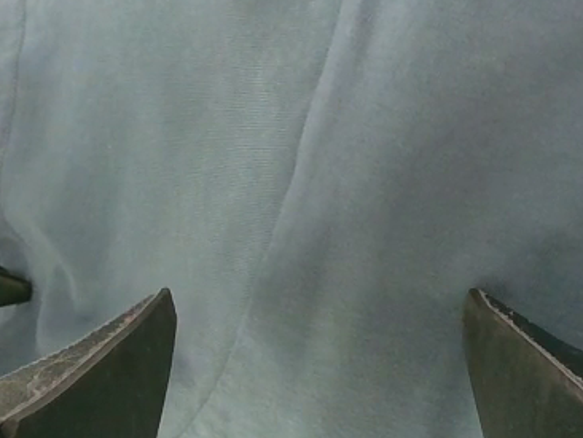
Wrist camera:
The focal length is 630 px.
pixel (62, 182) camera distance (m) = 0.238
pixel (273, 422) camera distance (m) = 0.181
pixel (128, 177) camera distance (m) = 0.221
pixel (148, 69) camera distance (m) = 0.217
